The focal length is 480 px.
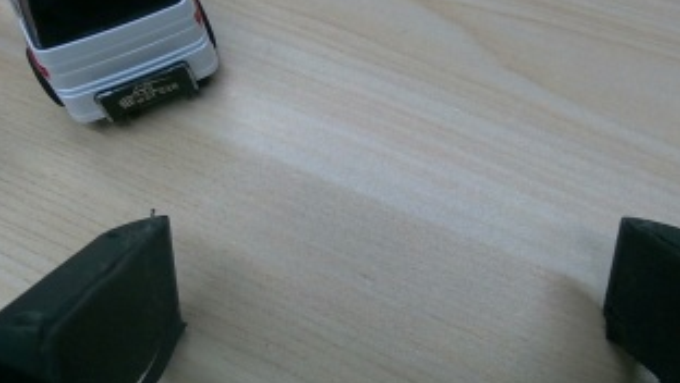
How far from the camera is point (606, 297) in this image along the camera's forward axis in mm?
93

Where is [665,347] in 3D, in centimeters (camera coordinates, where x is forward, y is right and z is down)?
(7.1, 5.0, 2.4)

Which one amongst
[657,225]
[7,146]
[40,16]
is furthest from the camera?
[7,146]

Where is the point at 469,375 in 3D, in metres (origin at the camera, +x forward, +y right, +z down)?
(0.091, 0.025, 0.036)

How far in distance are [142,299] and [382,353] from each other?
47mm

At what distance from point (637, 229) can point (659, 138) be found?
0.186 feet

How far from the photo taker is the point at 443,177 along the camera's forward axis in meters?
0.113

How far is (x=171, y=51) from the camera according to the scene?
11.4 cm

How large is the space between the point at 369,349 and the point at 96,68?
3.39 inches

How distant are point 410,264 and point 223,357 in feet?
0.142

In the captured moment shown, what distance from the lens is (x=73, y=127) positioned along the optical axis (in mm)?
123

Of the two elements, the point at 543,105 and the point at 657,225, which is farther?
the point at 543,105

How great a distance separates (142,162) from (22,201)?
1.12 inches

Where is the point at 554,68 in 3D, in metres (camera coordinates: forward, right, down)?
(0.130, 0.059, -0.034)

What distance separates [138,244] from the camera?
0.071m

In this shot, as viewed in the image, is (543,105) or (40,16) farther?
(543,105)

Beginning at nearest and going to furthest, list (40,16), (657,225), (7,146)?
(657,225) → (40,16) → (7,146)

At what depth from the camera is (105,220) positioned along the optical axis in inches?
4.30

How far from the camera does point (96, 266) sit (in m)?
0.064

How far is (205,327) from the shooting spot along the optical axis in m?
0.097

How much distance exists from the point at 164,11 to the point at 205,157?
34 millimetres

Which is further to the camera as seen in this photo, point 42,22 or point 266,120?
point 266,120

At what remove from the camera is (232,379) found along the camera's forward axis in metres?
0.091
